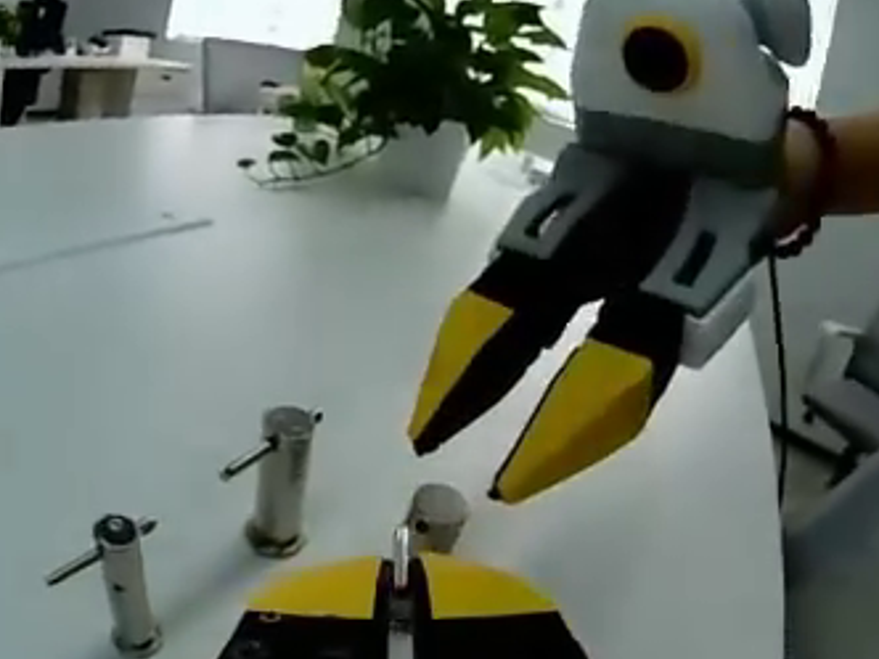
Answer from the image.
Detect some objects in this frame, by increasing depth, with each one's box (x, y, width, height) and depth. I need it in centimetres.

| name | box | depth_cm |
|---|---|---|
| short metal cylinder | [93, 513, 69, 146] | 15.0 |
| short metal cylinder | [244, 405, 74, 153] | 21.0 |
| gray mesh chair | [201, 37, 101, 77] | 161.1 |

